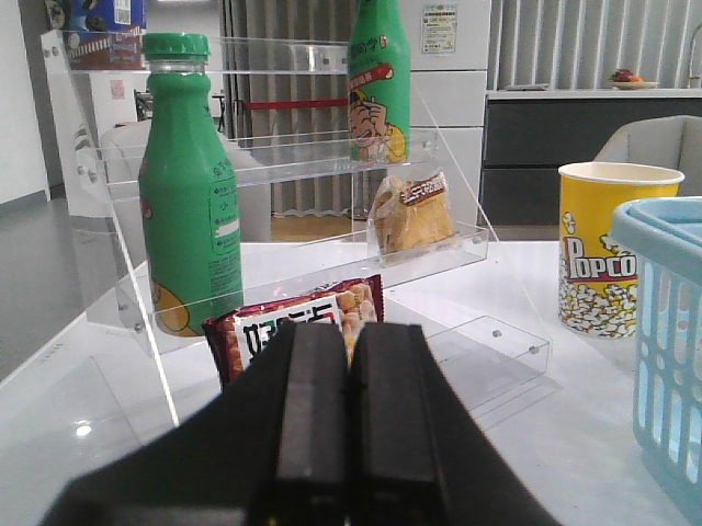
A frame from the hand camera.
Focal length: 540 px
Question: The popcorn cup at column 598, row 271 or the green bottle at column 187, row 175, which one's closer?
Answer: The green bottle.

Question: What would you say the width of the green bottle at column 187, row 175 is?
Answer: 63 millimetres.

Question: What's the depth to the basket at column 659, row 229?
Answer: 330 millimetres.

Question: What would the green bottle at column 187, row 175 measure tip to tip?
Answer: 199 millimetres.

